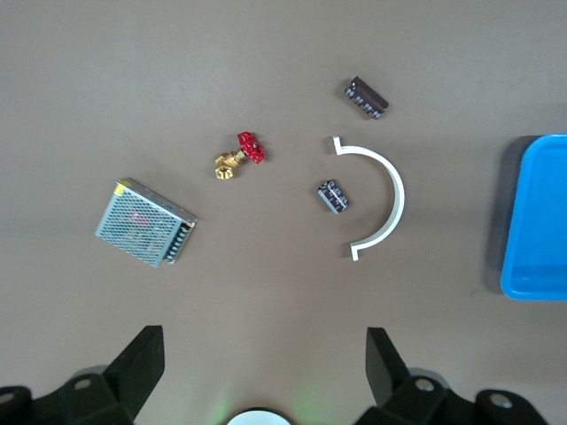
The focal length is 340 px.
### With respect to the metal power supply, does a leftward slide of the gripper in the camera image move it toward it or away from it?
Toward it.

### Quick one, camera's view: which side of the metal power supply is closer to the gripper, right or left?
Right.

